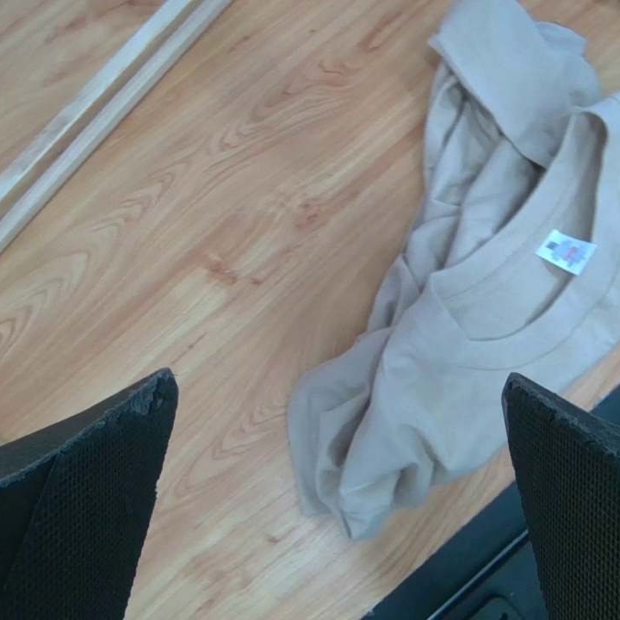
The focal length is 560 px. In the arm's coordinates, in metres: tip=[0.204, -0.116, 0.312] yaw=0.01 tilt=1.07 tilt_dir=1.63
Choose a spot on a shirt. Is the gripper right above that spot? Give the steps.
Shirt: pixel (338, 491)
Going straight down, the gripper lands at: (366, 410)
Gap right in the picture ≈ -0.021 m
Gap up in the picture ≈ -0.055 m
Picture right, in the arm's axes = (cos(yaw), sin(yaw)) = (cos(0.01), sin(0.01)) = (1.000, 0.010)
Picture up, in the arm's axes = (-sin(yaw), cos(yaw)) = (-0.010, 1.000)
Move = gap right · picture right + gap up · picture up = -0.021 · (1.000, 0.010) + (-0.055) · (-0.010, 1.000) = (-0.020, -0.055) m
New position = tip + move = (0.204, -0.116) + (-0.020, -0.055) = (0.184, -0.171) m
Length of the move = √((-0.020)² + (-0.055)²) = 0.059 m
Lined up (within 0.02 m)? 0.059 ≥ 0.02, so no
